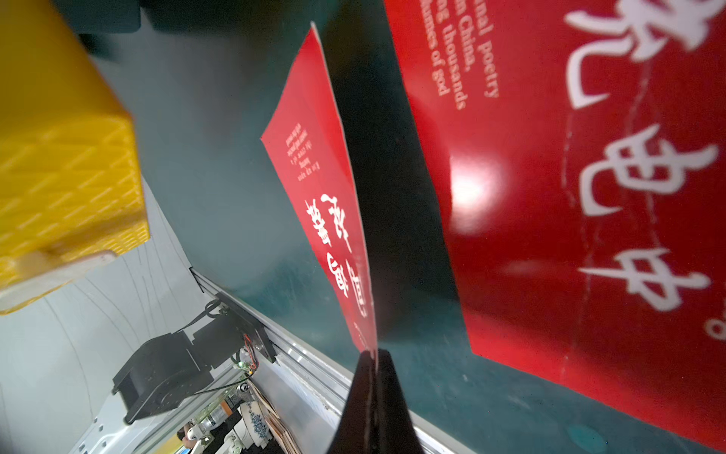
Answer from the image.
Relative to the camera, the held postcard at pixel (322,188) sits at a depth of 0.118 m.
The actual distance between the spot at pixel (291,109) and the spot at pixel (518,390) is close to 0.146 m.
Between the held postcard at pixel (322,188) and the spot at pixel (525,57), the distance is 0.085 m.
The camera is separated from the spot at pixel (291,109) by 0.115 m.
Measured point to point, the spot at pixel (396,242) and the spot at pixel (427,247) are 0.015 m apart.
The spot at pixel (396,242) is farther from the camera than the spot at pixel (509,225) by 0.035 m.
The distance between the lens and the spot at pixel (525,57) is 0.060 m.
